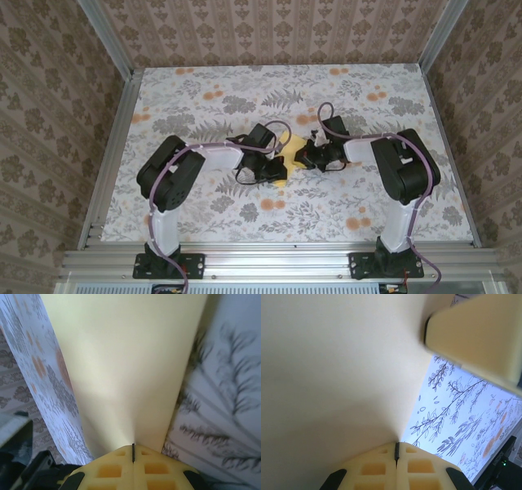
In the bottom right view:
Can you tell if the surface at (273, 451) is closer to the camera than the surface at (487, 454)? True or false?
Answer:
True.
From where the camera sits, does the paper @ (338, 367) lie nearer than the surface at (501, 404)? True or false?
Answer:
True.
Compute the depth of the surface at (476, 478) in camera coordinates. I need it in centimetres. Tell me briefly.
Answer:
Depth: 28.5 cm.
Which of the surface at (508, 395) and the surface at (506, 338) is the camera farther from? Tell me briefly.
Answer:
My answer is the surface at (508, 395).
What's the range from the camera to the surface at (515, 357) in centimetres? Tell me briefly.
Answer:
Estimated at 5.0 cm.
